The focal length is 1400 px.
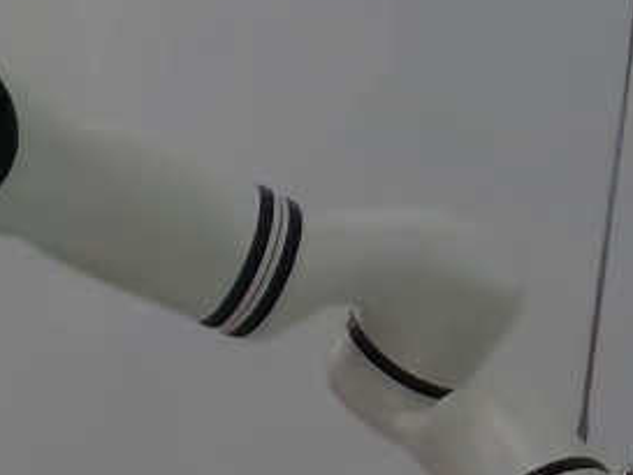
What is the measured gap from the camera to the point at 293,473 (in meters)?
0.77

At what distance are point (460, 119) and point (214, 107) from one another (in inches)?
5.13

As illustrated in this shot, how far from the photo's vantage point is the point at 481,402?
53.2 centimetres

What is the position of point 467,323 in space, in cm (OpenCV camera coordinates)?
(5.6, 3.2, 52.1)

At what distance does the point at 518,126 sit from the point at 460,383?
0.817ft

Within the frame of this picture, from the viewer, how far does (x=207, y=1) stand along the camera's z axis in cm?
75.6

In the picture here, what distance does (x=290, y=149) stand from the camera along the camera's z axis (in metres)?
0.76

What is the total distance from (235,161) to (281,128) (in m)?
0.03

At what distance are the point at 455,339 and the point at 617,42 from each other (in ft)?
0.93

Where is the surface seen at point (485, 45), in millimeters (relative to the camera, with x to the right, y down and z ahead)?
(89, -101, 748)

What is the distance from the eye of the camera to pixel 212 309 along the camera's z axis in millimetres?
483

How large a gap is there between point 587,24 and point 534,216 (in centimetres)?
10.4

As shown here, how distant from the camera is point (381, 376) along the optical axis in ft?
1.76

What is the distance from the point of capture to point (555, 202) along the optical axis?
2.459 feet

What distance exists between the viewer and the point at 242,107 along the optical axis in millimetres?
758

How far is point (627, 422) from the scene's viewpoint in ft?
2.47

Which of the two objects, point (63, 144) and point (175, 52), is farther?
point (175, 52)

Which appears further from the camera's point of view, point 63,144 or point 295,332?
point 295,332

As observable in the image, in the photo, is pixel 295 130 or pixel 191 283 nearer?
pixel 191 283

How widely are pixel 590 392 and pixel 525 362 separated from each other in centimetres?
3.9

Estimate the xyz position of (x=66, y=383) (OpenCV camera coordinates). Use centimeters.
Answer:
(-13.5, 8.0, 77.4)
